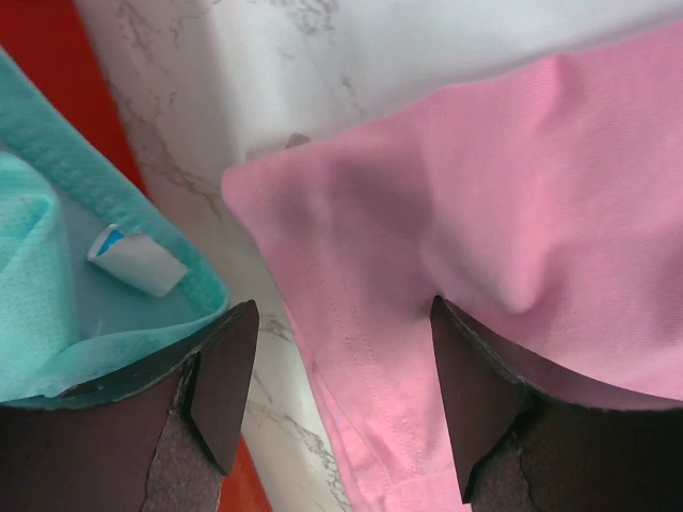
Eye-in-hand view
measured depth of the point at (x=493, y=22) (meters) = 0.112
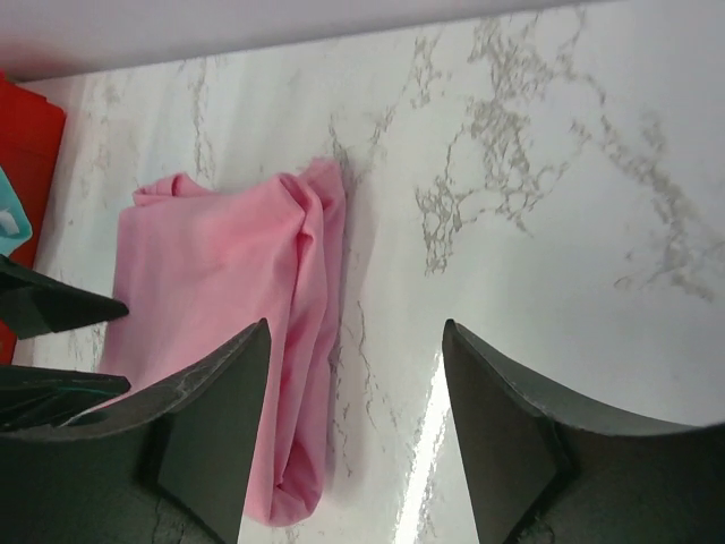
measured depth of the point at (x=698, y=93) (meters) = 0.176
